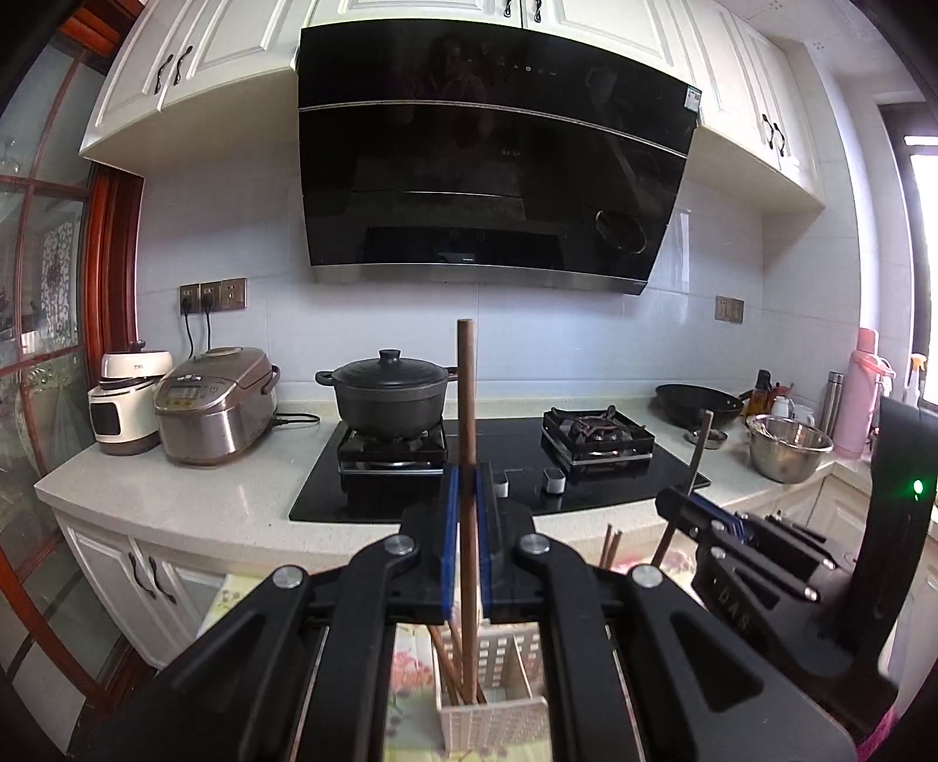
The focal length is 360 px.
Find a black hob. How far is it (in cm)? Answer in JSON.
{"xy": [516, 448], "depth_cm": 80.0}
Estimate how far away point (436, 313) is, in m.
0.979
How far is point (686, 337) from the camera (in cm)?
110.4
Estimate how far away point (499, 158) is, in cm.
66.5
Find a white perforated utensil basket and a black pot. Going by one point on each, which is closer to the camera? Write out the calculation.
White perforated utensil basket: at (506, 689), depth ≈ 30.1 cm
Black pot: at (392, 395), depth ≈ 63.1 cm
Depths: 30.1 < 63.1
Closer: white perforated utensil basket
